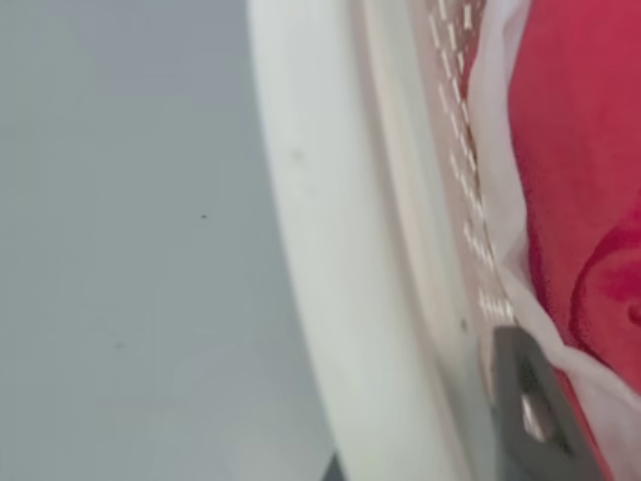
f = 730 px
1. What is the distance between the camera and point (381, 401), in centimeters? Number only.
6.6
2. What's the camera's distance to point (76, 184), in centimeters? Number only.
23.8
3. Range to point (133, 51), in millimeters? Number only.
239
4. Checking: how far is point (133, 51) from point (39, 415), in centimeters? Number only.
11.2
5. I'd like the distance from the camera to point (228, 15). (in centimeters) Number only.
23.3
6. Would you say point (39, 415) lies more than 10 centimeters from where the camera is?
Yes.
